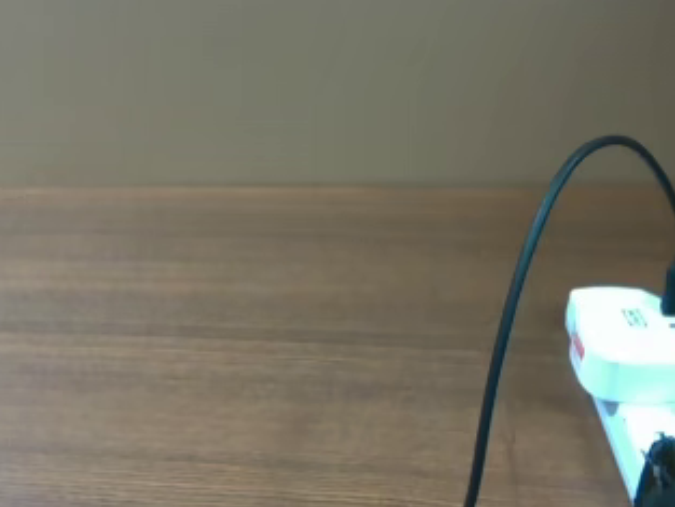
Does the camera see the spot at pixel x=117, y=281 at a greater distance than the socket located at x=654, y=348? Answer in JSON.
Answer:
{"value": true}
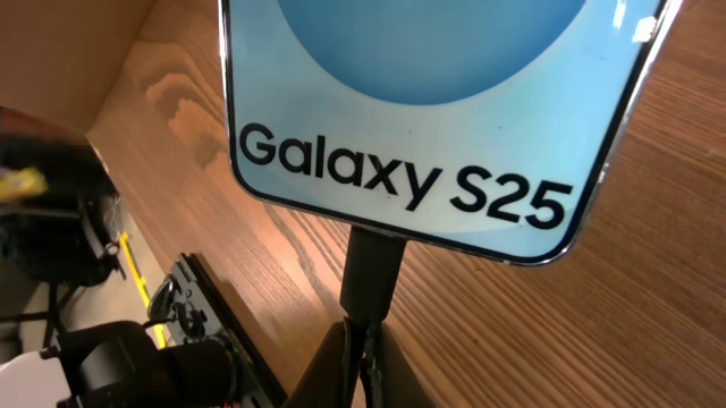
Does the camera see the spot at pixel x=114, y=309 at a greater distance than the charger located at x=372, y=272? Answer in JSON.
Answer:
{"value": true}
